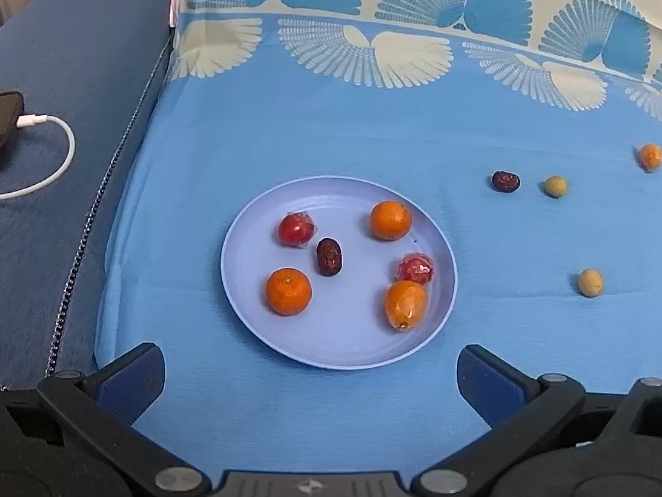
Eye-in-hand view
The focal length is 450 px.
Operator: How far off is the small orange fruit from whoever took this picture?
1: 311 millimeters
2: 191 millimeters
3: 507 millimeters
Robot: 3
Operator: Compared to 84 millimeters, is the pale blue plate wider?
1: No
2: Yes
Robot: 2
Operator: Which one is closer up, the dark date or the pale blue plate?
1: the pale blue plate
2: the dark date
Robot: 1
